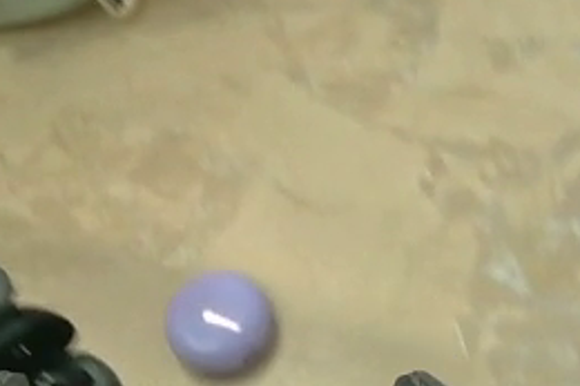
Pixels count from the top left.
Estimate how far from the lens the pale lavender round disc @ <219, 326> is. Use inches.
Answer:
Roughly 15.8 inches from the viewpoint.
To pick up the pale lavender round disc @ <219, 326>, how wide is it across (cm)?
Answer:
It's about 4.9 centimeters across.
